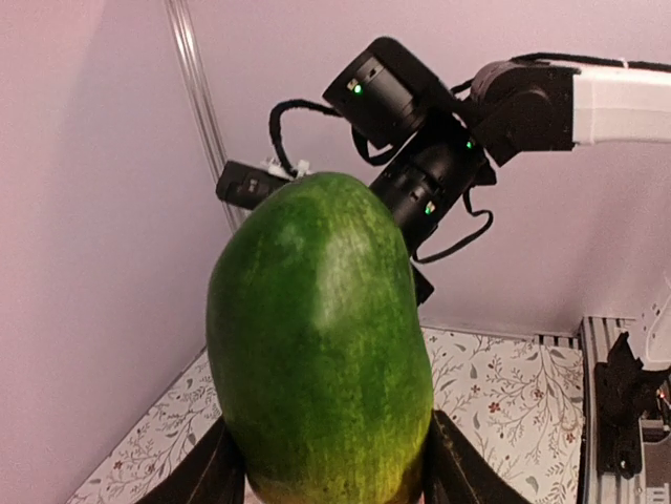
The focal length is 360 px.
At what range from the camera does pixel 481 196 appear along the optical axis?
0.54 meters

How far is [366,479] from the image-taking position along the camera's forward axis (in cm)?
6.8

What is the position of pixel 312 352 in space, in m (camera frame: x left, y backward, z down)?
(0.004, -0.067, 0.020)

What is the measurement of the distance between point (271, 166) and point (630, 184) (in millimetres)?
545

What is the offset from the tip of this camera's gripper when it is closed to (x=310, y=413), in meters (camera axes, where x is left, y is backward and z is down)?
(0.005, 0.027, -0.018)

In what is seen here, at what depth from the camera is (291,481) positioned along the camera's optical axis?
7.0cm

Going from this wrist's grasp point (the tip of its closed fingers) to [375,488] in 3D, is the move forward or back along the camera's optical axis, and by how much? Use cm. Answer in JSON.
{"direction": "back", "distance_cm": 2.5}

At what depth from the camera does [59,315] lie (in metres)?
0.44

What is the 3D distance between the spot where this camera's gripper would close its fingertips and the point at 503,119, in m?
0.20

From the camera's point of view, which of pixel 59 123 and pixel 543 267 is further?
pixel 543 267

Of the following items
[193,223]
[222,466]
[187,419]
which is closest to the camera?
[222,466]

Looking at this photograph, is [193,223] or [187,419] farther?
[193,223]

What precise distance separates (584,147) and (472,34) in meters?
0.23

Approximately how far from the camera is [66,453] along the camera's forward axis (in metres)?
0.42

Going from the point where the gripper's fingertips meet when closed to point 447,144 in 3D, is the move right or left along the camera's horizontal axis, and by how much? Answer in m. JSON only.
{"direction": "right", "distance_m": 0.081}

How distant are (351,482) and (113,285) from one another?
0.60 meters

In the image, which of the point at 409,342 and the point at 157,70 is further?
the point at 157,70

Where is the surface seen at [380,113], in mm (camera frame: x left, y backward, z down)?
(-32, -229, -90)

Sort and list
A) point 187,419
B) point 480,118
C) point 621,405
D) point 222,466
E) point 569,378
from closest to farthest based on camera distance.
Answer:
point 222,466 → point 480,118 → point 621,405 → point 569,378 → point 187,419

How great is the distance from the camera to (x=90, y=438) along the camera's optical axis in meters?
0.47

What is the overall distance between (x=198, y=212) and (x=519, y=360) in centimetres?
67.1

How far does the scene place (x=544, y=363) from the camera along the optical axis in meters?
0.50

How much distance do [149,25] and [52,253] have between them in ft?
1.46

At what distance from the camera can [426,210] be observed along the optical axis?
0.775ft

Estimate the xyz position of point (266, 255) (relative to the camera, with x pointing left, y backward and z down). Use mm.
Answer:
(13, -72, 2)

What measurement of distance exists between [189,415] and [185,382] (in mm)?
87

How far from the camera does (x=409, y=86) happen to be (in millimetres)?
222
